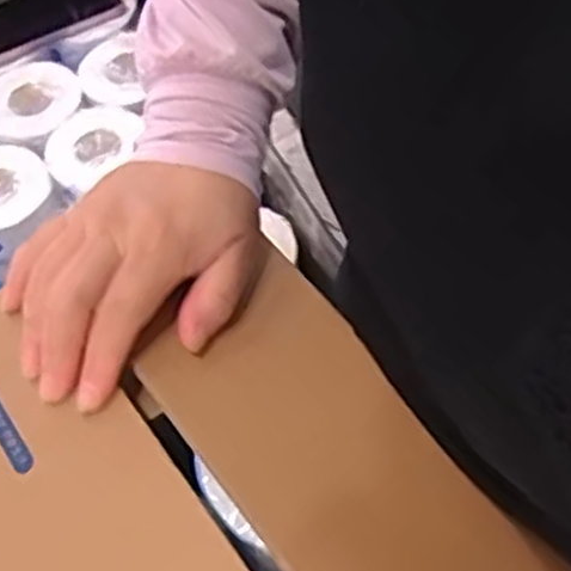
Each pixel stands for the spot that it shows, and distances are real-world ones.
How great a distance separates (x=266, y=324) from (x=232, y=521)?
90 millimetres

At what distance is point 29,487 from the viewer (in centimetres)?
36.2

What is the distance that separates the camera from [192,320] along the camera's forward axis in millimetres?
380

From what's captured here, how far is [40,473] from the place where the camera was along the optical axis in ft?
1.197

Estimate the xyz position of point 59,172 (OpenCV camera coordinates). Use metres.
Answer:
(-0.208, -0.103, 0.800)

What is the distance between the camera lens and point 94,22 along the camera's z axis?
0.927 metres

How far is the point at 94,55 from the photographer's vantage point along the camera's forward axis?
890 millimetres

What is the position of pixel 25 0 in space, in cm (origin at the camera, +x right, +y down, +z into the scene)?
(-28.0, -30.5, 94.3)

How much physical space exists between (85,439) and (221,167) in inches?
5.56

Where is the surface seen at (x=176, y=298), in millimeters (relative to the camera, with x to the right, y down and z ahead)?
(-49, 6, 391)

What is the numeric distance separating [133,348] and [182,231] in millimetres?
56

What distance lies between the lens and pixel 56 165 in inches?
31.65

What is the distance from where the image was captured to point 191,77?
419mm

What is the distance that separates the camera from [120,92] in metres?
0.831

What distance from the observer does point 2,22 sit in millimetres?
929
